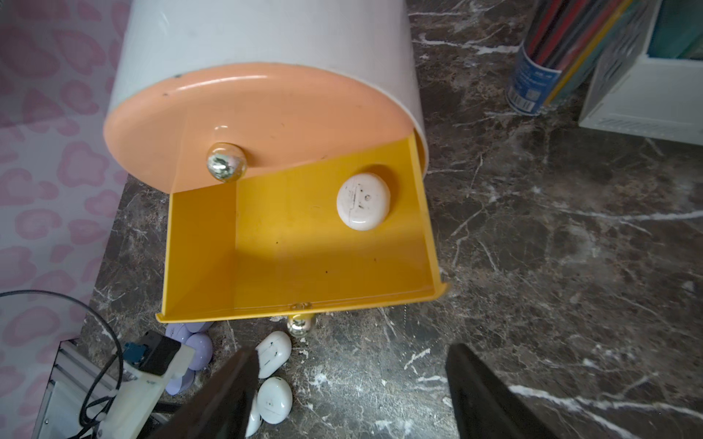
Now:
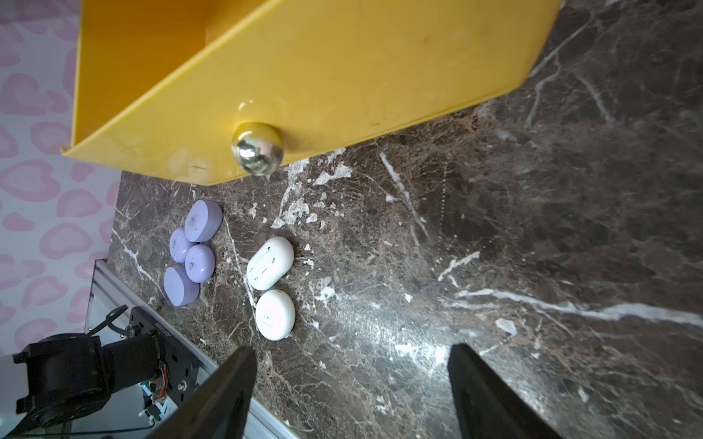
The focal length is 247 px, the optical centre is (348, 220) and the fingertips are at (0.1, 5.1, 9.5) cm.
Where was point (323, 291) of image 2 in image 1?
[317, 377]
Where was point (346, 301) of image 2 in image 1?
[336, 385]
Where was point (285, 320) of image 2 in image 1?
[284, 405]
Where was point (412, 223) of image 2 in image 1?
[384, 325]
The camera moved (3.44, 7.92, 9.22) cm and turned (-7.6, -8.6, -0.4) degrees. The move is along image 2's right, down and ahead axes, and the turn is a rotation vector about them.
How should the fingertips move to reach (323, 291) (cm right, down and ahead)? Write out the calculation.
Same point in image 1: (317, 377)
Lens distortion: small, but non-square pixels can throw off triangulation
Depth ≈ 25.9 cm
Right of the camera ≈ -2.6 cm
Down from the camera ≈ 7.0 cm
From the fingertips = (right, down, depth) - fingertips = (-2.6, 7.0, 25.9) - (0.1, 5.1, 9.5) = (-2.7, 1.9, 16.4) cm
Would the fingertips close on that exact spot? no
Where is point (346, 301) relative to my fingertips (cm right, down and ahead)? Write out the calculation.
Same point in image 1: (336, 385)
Lens distortion: small, but non-square pixels can throw off triangulation
Depth ≈ 24.6 cm
Right of the camera ≈ -0.2 cm
Down from the camera ≈ 7.5 cm
From the fingertips = (right, down, depth) - fingertips = (-0.2, 7.5, 24.6) - (0.1, 5.1, 9.5) = (-0.3, 2.4, 15.1) cm
Would the fingertips close on that exact spot? no
